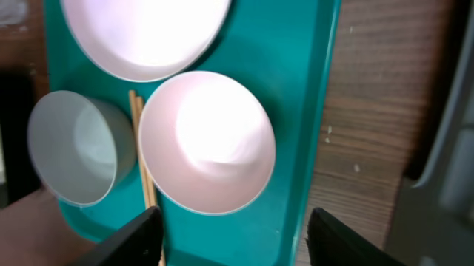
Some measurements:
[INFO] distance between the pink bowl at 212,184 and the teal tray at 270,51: 13.6 centimetres
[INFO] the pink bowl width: 11.5 centimetres
